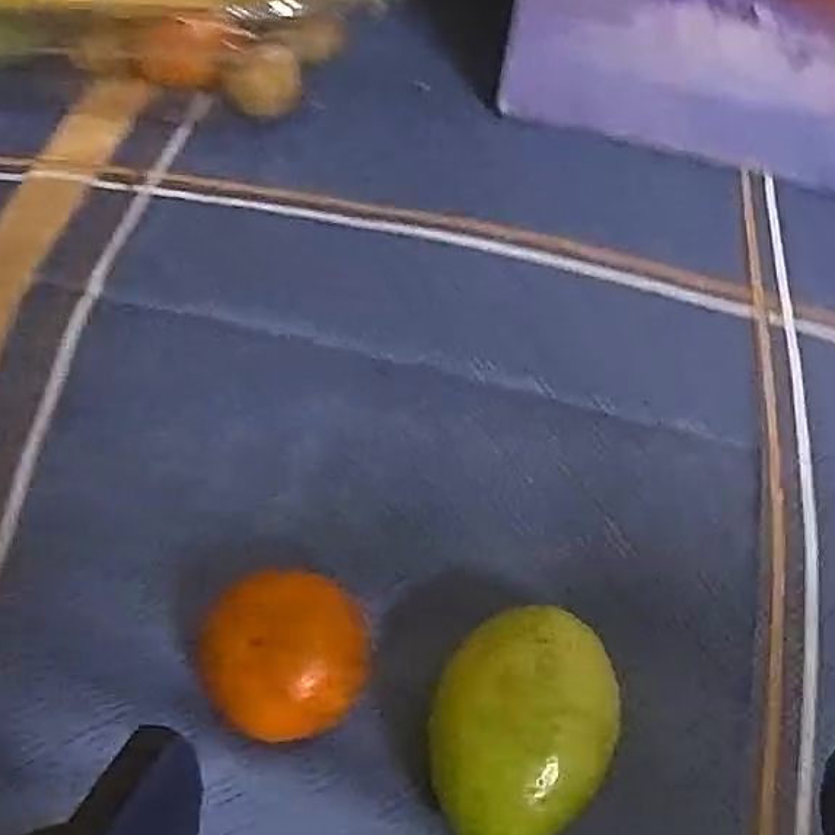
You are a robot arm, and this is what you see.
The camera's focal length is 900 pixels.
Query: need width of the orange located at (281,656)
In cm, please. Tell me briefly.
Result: Measured across, the orange located at (281,656) comes to 3.5 centimeters.
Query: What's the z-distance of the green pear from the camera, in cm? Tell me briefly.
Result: Seen from the camera, the green pear lies at a depth of 16.6 centimeters.
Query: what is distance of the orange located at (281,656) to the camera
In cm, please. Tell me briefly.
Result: The depth of the orange located at (281,656) is 16.9 centimeters.
